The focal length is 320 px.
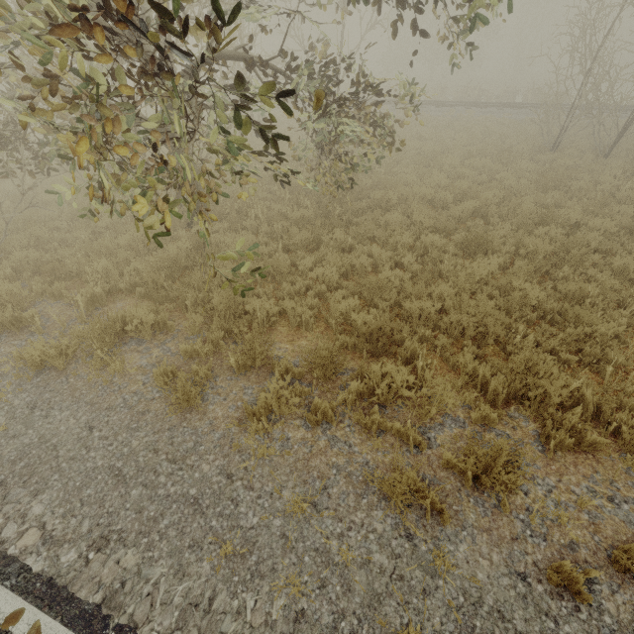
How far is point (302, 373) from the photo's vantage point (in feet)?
15.1

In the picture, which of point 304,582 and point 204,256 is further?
point 204,256

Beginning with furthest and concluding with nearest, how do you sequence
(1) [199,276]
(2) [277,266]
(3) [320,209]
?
(3) [320,209], (2) [277,266], (1) [199,276]

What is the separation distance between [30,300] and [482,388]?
26.0 ft

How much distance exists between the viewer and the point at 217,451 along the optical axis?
382cm

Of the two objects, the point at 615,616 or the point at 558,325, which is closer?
the point at 615,616

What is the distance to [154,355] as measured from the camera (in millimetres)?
5047

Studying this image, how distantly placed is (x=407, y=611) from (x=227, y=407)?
2847mm

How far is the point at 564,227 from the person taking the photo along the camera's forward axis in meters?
8.46

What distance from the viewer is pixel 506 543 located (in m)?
3.09

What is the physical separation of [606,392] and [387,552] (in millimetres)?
4042

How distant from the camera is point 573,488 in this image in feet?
11.4

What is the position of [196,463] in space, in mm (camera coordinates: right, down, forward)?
(-1411, 1713, 3717)

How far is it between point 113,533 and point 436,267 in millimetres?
6912

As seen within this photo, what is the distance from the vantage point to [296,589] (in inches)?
108

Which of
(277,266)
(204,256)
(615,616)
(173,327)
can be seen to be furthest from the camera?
(204,256)

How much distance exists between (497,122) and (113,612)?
25482mm

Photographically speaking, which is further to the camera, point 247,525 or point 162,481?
point 162,481

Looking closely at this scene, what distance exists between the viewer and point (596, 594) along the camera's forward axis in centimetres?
279

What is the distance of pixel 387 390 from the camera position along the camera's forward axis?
14.0 feet

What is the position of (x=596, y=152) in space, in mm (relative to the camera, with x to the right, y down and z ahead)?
(11615, -6845, 13156)

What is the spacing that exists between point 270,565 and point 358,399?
6.87ft

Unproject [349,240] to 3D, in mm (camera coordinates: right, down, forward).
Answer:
(772, -1842, 7605)
